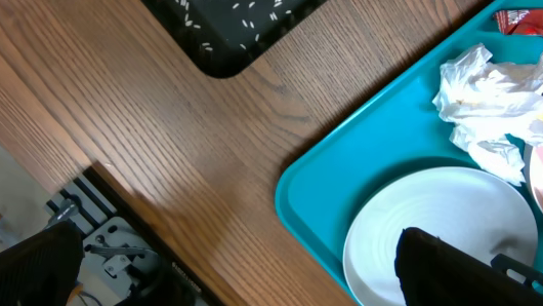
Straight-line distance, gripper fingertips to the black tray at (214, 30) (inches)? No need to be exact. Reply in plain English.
The black tray at (214, 30) is located 9 in from the end effector's fingertips.
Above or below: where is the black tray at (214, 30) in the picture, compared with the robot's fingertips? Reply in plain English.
The black tray at (214, 30) appears above the robot's fingertips in the picture.
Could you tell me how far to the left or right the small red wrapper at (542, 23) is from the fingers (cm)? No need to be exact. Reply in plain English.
Seen from the wrist camera, the small red wrapper at (542, 23) is offset from the fingertips by 26 cm right.
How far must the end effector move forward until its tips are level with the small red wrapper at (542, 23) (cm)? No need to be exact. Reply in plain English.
To be level with the small red wrapper at (542, 23), the gripper must still advance 22 cm.
